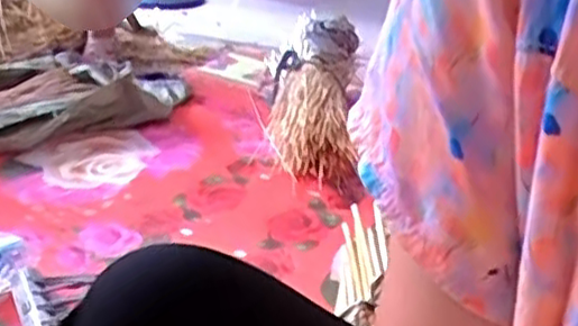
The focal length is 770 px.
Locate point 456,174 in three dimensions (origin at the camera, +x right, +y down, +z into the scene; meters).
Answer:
(0.055, 0.004, 0.255)

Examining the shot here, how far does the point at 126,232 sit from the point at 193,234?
116 mm

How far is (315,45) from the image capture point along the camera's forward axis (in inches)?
75.07

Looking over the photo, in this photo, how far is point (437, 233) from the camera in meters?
0.265

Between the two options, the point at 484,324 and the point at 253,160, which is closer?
the point at 484,324

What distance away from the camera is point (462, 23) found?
24.7 cm

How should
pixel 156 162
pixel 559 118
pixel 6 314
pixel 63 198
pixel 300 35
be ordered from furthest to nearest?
1. pixel 300 35
2. pixel 156 162
3. pixel 63 198
4. pixel 6 314
5. pixel 559 118

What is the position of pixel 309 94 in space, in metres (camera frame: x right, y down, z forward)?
(0.044, -0.150, 1.712)

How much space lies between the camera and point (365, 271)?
43.15 inches

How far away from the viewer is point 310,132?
5.150ft

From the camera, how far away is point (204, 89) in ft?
6.602

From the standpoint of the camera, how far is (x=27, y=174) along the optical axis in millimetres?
1408

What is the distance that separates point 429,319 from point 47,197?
1.199 meters

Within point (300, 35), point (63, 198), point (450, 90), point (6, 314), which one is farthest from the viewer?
point (300, 35)

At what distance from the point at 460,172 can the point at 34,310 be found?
2.211ft

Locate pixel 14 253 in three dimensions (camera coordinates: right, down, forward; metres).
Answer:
(-0.389, 0.128, 1.086)

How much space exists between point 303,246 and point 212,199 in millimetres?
232

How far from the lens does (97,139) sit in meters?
1.544

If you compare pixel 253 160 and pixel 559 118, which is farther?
pixel 253 160

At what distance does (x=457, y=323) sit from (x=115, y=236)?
1093 mm

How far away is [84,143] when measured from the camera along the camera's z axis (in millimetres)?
1530

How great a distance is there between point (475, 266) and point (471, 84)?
60mm

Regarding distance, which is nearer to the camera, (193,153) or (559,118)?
(559,118)
